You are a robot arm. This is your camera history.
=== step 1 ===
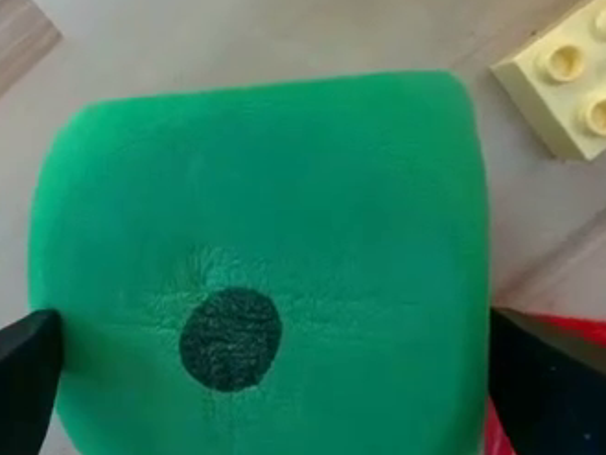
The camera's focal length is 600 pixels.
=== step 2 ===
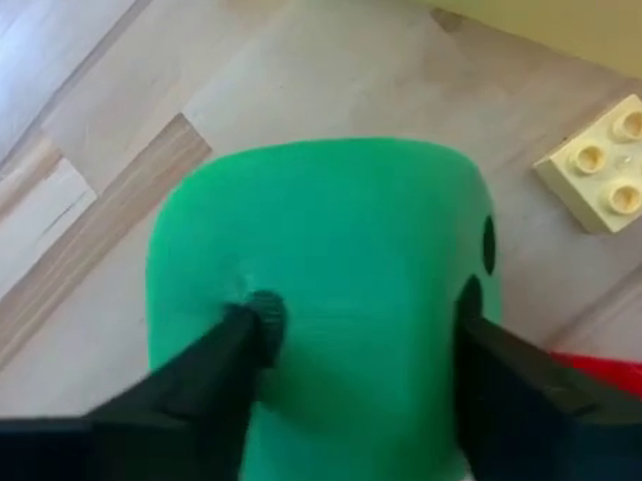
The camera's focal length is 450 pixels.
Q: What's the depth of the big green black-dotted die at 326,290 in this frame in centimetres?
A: roughly 8.7 centimetres
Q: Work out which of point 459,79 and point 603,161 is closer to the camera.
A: point 603,161
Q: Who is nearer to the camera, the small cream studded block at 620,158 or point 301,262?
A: point 301,262
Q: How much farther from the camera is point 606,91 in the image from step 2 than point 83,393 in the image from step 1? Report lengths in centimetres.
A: 4.7 centimetres
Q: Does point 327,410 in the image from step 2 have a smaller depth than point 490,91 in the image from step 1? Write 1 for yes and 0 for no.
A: 1
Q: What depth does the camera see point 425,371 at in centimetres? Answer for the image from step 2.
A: roughly 8.5 centimetres
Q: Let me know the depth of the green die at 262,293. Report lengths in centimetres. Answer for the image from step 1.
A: roughly 10.0 centimetres
